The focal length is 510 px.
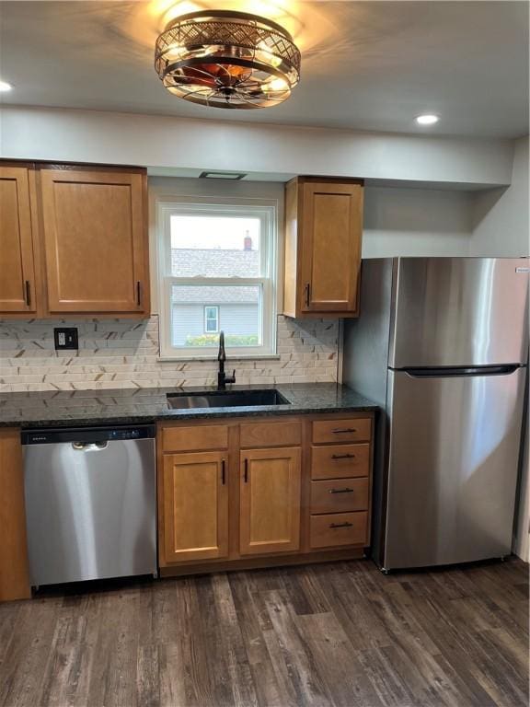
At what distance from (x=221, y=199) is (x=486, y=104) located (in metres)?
1.50

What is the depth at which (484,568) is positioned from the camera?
2873 millimetres

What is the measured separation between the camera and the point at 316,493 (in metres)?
2.79

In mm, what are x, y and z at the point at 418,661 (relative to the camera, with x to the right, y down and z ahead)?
(648, 1301, 2143)

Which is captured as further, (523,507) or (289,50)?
(523,507)

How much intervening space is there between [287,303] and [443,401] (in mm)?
1093

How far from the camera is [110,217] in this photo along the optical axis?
2.64 m

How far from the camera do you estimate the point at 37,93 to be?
7.48 feet

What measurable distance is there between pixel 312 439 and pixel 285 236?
1.27 m

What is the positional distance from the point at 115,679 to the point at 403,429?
5.66ft

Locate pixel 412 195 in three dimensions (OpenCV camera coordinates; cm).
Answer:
(96, -103, 331)

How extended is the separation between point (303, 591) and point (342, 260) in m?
1.82

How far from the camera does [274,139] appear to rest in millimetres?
2725

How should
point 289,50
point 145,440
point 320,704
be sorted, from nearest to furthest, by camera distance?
point 289,50
point 320,704
point 145,440

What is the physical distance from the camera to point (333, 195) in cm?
288

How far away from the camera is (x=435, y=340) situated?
2.60 m

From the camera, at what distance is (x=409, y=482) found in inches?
107

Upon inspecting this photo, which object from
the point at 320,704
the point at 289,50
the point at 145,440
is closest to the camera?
the point at 289,50

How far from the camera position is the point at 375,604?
8.27ft

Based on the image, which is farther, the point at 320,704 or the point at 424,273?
the point at 424,273

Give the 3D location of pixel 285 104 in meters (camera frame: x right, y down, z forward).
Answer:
(0.10, -1.17, 2.38)

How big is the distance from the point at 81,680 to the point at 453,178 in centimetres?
313

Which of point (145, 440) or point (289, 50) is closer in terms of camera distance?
point (289, 50)
